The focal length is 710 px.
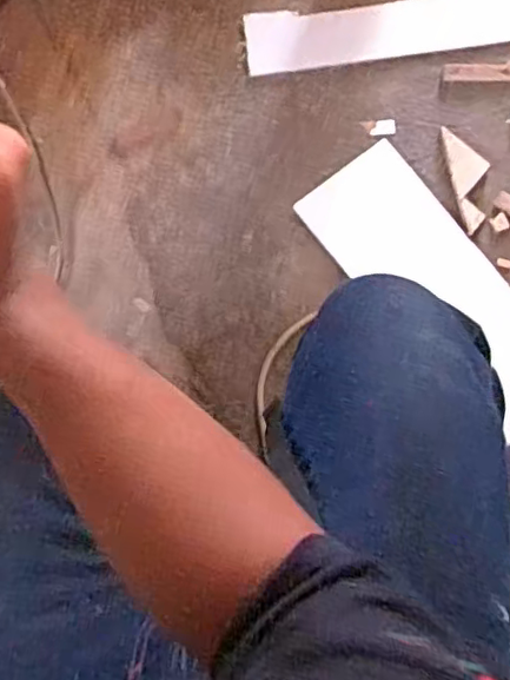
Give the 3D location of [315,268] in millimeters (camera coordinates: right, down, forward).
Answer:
(81, -98, 921)

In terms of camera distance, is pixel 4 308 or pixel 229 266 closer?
pixel 4 308

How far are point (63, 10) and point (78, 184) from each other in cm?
26.7

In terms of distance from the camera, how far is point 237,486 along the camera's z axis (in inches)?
16.54

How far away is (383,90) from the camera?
94.4 cm

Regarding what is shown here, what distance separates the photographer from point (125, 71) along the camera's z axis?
0.970m

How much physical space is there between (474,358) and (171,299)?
0.437m

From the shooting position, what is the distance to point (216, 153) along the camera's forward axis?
94.8 cm

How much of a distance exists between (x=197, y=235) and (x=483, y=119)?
424 millimetres

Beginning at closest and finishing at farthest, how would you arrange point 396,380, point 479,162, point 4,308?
1. point 4,308
2. point 396,380
3. point 479,162

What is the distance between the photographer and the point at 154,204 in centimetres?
95.1

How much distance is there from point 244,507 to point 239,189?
598mm

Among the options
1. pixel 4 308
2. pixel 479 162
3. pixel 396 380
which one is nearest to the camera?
pixel 4 308

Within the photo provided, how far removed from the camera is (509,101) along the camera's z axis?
923 mm

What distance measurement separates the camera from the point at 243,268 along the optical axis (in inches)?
36.78

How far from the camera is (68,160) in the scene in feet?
3.096

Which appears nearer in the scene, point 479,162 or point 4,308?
point 4,308

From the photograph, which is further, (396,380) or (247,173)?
(247,173)

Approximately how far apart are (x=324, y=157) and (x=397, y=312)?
0.369 m

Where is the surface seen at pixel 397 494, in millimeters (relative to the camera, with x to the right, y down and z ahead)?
(115, 117, 585)

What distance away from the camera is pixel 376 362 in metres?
0.640

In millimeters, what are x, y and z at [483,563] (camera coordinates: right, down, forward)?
(173, 162, 555)

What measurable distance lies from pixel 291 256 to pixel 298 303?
6.3 cm
